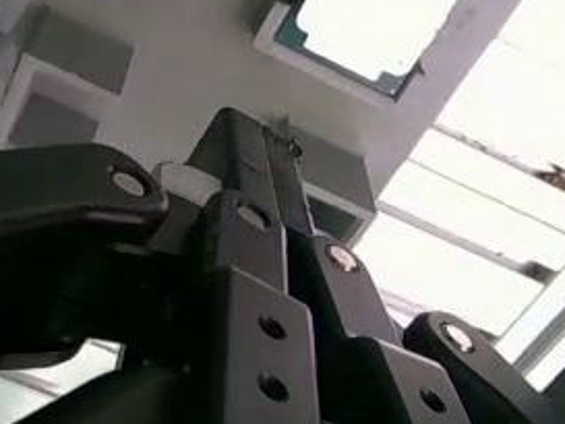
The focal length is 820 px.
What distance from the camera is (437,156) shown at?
31.9 centimetres

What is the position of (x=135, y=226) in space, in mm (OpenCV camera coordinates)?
(-20, 2, 109)

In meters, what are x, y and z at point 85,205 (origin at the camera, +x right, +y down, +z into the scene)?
(-0.025, -0.001, 0.103)

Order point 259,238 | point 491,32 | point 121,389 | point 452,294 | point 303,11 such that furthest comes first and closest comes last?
point 452,294
point 491,32
point 303,11
point 259,238
point 121,389

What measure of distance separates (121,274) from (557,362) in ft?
1.009

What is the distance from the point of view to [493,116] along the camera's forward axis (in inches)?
12.25

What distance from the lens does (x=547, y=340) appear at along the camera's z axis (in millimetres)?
374

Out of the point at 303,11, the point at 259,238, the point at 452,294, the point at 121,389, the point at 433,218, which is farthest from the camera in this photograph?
the point at 452,294

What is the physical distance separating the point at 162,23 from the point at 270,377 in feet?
0.692

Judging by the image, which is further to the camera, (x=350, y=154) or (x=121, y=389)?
(x=350, y=154)

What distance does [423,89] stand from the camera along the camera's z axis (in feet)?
0.974

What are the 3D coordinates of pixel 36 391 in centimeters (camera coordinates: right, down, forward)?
(-11.7, 8.6, 38.1)

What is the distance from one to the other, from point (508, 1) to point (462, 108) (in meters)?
0.043

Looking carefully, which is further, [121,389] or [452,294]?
[452,294]

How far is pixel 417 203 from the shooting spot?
1.086ft

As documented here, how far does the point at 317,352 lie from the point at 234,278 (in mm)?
20

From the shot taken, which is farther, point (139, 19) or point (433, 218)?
point (433, 218)

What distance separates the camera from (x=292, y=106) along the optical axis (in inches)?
11.72

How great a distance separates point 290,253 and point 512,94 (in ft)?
0.647

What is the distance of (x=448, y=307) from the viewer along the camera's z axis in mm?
360

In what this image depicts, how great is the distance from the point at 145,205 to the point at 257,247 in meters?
0.017

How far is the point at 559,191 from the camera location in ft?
1.087

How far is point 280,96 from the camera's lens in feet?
0.969
